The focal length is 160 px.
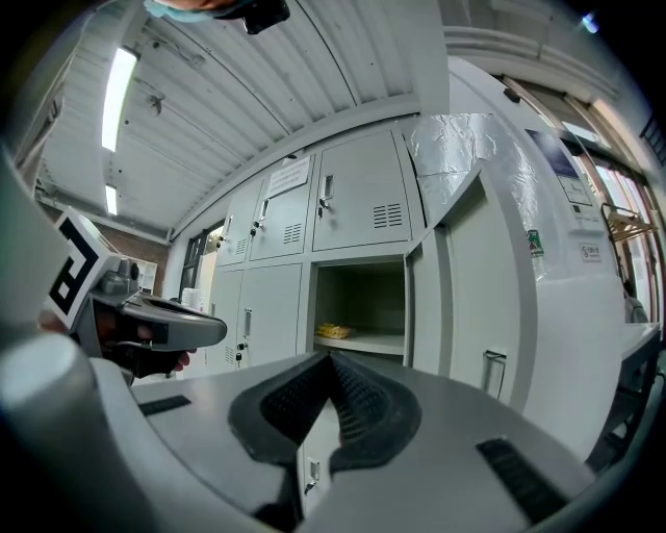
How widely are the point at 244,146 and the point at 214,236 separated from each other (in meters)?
1.606

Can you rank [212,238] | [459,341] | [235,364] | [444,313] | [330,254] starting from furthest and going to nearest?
[212,238], [235,364], [330,254], [444,313], [459,341]

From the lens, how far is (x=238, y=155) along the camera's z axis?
145.8cm

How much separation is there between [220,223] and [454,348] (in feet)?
10.196

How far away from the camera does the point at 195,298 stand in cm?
135.1

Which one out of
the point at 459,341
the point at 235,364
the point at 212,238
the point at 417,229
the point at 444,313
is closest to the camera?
the point at 459,341

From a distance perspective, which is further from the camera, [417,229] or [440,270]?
[417,229]

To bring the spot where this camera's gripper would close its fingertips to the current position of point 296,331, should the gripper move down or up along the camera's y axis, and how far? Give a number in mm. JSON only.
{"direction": "down", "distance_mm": 111}

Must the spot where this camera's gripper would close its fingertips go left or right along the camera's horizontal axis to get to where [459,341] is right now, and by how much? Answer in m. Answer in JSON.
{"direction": "right", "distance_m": 0.143}

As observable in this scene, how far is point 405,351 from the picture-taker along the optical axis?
0.283 m

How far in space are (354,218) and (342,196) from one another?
88mm

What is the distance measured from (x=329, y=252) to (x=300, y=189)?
0.927ft

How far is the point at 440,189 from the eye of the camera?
35.9 centimetres

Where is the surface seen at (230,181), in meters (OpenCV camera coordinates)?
(-1.269, -1.102, 1.606)

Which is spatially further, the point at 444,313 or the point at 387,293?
the point at 387,293

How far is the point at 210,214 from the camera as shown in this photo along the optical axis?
208.6cm

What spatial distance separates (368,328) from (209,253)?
9.075 feet

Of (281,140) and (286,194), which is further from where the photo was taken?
(281,140)

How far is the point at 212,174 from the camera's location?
5.402 feet

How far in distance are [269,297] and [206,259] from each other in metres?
2.605

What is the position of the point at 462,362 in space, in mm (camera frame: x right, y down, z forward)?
(133, 95, 119)

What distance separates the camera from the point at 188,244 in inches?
107.45

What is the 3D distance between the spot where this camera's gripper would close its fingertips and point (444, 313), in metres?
0.154

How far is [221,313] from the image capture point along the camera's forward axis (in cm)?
57.4

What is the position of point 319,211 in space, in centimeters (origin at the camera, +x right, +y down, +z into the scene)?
(-3.4, -15.8, 41.1)

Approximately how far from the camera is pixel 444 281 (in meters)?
0.171

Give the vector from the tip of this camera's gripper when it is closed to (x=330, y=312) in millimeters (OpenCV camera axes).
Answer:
(-1, 105, 464)
